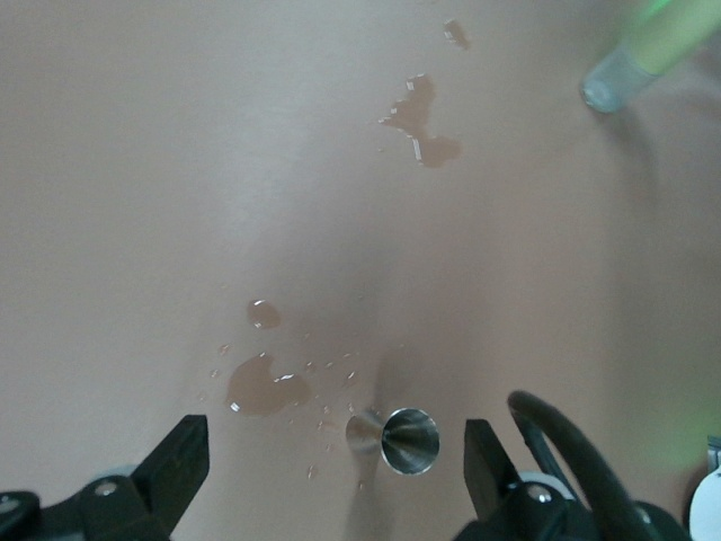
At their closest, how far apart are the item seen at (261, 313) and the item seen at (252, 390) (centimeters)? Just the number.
2.5
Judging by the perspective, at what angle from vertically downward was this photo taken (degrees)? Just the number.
24
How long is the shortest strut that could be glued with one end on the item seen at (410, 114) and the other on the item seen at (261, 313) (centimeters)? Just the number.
26.0
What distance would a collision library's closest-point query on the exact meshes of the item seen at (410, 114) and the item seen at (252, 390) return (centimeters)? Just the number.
29.8
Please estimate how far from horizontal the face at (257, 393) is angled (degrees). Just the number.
0
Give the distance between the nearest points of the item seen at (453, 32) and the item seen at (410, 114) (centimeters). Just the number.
8.5
